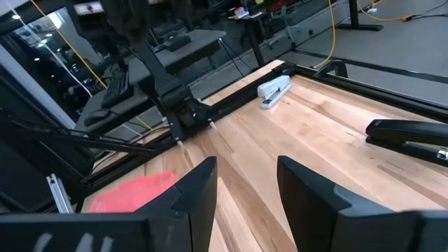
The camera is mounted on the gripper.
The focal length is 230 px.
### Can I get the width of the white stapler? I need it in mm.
55 mm

